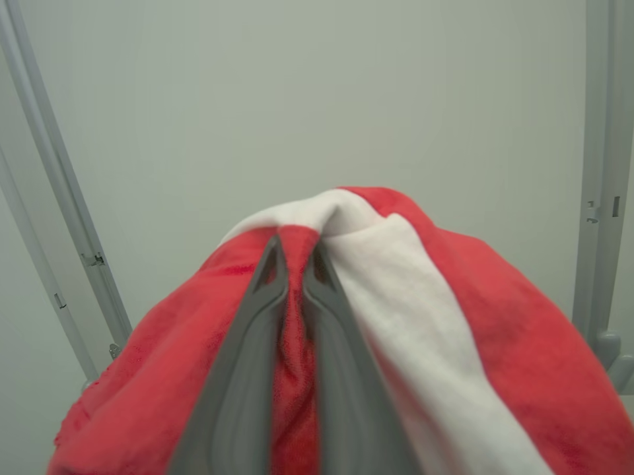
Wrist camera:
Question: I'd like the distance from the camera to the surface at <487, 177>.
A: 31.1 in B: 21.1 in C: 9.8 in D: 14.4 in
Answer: B

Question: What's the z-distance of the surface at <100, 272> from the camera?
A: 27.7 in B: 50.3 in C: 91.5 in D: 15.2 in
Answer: A

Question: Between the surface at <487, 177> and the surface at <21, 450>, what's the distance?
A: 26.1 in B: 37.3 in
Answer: B

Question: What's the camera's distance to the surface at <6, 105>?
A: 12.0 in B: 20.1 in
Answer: B

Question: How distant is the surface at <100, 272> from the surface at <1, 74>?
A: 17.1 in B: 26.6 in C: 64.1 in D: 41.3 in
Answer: A

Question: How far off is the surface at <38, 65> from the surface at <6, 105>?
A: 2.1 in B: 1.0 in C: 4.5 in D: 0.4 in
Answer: C

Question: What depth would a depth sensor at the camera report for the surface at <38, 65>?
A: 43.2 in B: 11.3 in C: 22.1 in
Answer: C

